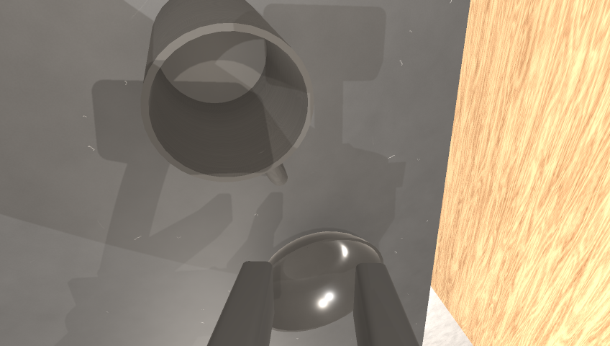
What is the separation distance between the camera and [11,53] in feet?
0.647

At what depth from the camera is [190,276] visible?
1.119 feet

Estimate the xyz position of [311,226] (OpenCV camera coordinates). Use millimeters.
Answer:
(7, 54, 353)

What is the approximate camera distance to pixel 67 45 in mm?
203

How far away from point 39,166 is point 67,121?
0.132ft

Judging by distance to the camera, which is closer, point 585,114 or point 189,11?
point 189,11

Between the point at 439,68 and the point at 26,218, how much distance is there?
341mm

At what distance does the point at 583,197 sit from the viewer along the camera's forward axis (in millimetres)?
612

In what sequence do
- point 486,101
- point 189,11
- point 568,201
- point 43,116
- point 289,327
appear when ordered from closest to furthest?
point 189,11 → point 43,116 → point 289,327 → point 568,201 → point 486,101

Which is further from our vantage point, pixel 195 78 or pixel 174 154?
pixel 195 78

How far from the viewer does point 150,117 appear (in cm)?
14.8

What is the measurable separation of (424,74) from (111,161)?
253 mm

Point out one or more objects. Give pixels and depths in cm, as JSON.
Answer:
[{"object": "bowl", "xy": [317, 279], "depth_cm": 40.0}]

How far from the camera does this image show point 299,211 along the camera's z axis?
0.336 m

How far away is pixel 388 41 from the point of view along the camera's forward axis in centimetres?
26.3

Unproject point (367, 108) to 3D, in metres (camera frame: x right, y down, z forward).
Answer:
(0.052, -0.054, 0.292)

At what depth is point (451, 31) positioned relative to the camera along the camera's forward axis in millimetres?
275

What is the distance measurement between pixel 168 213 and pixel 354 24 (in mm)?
209
